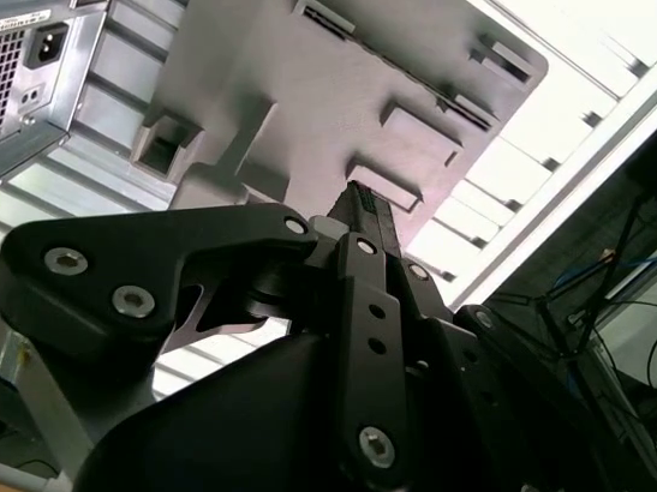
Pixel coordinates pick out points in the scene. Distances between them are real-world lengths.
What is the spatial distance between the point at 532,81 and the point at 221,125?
20.5cm

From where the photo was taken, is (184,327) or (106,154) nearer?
(184,327)

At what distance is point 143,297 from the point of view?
0.076 m

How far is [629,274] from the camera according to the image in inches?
45.71

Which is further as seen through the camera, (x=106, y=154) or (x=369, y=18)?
(x=106, y=154)

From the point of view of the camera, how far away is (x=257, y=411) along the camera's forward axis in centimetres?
6.9

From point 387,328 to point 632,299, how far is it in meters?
1.433

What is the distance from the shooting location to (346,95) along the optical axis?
1.041 feet

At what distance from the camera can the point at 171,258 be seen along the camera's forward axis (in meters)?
0.087

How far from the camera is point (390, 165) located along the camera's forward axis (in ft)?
1.125

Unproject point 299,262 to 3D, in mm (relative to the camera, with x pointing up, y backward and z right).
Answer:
(-4, -113, -7)

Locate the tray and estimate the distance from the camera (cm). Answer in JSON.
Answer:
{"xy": [303, 93], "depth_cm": 31.8}

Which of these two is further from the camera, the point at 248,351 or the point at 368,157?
the point at 248,351

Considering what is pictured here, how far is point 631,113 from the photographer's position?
1.059ft

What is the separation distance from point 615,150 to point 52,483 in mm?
1059

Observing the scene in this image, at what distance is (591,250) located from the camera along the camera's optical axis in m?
1.293

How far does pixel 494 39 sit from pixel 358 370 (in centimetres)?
28.3

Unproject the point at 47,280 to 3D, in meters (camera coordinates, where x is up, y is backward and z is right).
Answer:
(-0.005, -0.070, -0.042)
